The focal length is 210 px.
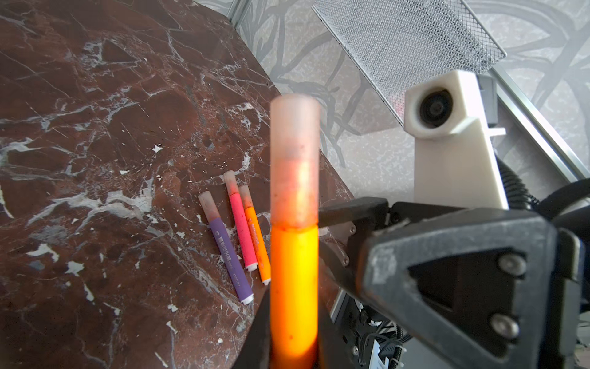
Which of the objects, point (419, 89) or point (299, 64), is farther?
point (299, 64)

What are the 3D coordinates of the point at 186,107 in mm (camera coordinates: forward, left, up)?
(333, 172, 114)

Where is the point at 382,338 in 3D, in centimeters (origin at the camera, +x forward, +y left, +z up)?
(34.4, -14.6, -24.0)

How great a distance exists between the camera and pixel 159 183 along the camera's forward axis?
24.3cm

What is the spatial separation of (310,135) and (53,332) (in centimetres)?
22.0

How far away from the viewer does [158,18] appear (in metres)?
0.401

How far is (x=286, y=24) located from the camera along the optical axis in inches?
24.40

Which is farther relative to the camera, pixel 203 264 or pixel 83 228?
pixel 203 264

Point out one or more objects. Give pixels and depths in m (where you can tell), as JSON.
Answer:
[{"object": "upright orange pen", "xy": [294, 288], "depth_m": 0.060}, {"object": "translucent pinkish pen cap", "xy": [294, 160]}]

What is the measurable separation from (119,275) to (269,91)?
1.634 feet

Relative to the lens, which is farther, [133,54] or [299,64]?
[299,64]

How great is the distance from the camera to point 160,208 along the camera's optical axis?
0.755 ft

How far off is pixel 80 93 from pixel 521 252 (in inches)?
15.11

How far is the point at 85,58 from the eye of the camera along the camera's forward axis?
0.858 ft

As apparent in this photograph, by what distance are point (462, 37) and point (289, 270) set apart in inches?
23.14

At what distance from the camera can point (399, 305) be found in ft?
0.210

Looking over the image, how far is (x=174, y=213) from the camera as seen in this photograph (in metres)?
0.236

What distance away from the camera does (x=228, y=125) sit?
1.238 feet
